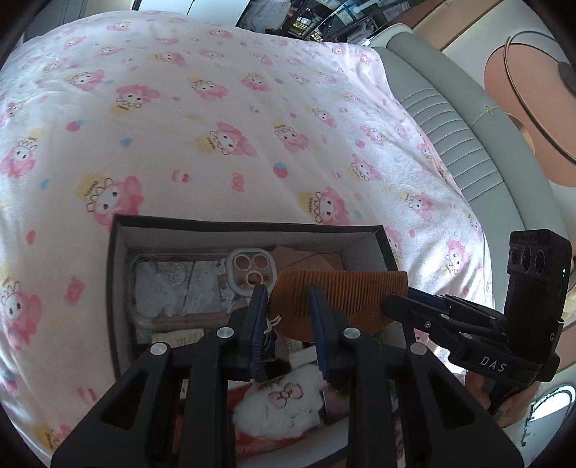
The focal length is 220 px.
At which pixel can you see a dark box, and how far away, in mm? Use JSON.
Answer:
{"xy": [119, 274], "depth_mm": 138}

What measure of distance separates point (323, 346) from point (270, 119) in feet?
1.49

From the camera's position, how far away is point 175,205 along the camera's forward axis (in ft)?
0.81

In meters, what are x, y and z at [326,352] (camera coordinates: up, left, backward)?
(-0.042, -0.014, -0.071)

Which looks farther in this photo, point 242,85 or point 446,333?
point 242,85

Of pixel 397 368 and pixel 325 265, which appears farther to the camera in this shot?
pixel 325 265

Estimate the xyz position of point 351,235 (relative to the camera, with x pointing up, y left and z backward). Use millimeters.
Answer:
(-1, -79, -264)

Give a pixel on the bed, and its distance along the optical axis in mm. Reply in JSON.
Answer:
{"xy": [216, 126], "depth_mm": 333}

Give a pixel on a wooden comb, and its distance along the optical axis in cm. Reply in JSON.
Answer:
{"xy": [342, 292], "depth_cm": 14.1}

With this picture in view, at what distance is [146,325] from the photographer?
6.10 inches

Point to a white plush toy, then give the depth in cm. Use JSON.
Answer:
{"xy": [281, 403], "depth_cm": 15.3}

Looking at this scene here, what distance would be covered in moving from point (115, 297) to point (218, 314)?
0.09m

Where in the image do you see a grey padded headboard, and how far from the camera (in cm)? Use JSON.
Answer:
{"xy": [450, 119], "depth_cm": 62.8}

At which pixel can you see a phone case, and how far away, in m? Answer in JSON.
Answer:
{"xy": [248, 270], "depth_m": 0.213}

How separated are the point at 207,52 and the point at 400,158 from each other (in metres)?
0.63

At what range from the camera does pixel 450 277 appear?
0.39 m

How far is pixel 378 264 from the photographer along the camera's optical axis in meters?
0.28

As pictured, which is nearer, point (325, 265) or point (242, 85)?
point (325, 265)

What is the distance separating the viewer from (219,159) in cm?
30.8

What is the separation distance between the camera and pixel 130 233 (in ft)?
0.49

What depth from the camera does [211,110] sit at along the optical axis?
1.127ft

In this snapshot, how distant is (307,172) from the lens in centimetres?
39.8

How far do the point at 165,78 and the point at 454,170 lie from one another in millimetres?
933
